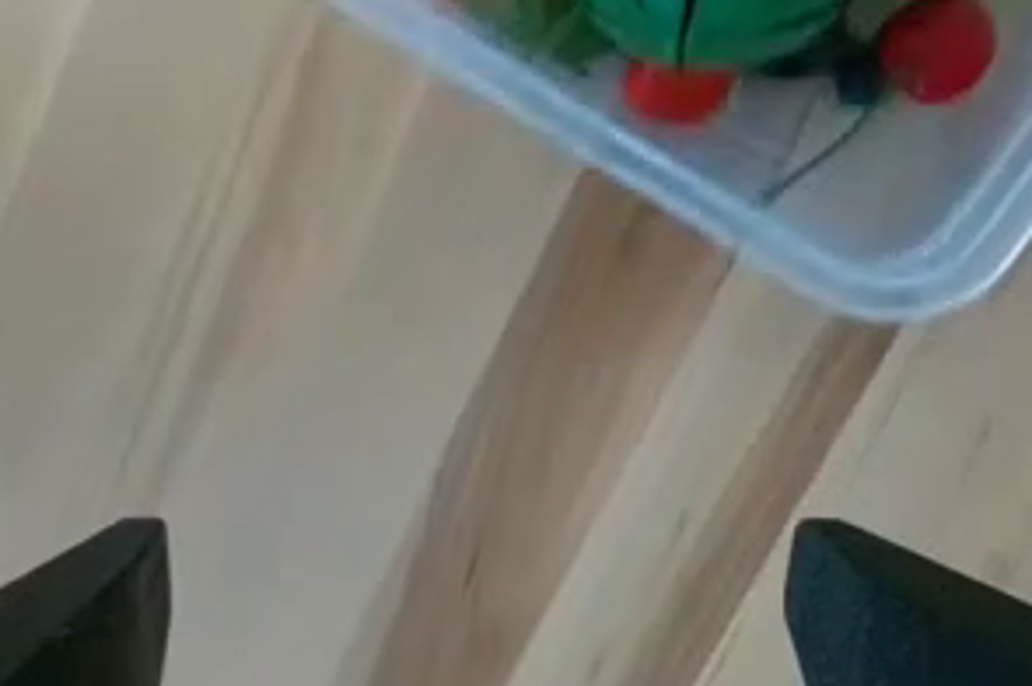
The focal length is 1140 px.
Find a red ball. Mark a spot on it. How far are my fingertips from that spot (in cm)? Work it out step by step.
Where the fingertips would meet: pixel (506, 580), depth ≈ 11.0 cm
Red ball: pixel (939, 36), depth ≈ 23.6 cm
Forward = object depth − fingertip depth = 23.6 − 11.0 = 12.6 cm
Right of the fingertips ≈ 10.3 cm
Down from the fingertips ≈ -9.1 cm
Distance = √(forward² + right² + down²) = √(12.6² + 10.3² + (-9.1)²) = 18.6 cm
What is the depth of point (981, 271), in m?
0.269
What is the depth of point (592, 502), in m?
0.302
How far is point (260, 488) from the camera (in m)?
0.314
